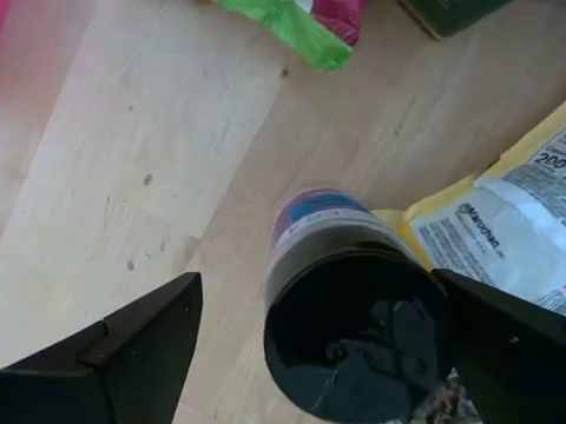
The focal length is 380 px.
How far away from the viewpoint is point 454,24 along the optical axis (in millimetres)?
153

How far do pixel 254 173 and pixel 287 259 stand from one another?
0.097 meters

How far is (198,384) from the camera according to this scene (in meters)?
0.213

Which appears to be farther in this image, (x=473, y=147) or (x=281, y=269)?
(x=473, y=147)

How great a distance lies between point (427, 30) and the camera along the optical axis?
0.175 meters

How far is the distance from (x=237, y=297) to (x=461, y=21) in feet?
0.527

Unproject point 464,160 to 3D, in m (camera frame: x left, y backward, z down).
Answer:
(-0.088, -0.187, -0.025)

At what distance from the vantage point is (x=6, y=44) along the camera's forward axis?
0.177 metres

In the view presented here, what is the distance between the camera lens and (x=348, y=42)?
123 mm

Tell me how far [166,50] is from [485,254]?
0.170m

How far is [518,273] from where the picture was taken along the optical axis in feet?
0.516

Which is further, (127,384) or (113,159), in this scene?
(113,159)

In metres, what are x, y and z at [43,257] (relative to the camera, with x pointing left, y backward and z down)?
(0.127, -0.198, 0.024)

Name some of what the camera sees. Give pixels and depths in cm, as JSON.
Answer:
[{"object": "black-lidded jar", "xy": [350, 309], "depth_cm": 8.3}]

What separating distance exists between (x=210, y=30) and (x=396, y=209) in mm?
124

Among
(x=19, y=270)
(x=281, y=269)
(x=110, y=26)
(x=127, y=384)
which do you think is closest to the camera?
(x=127, y=384)

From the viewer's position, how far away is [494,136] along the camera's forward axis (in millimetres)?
185

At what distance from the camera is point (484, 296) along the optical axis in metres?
0.085
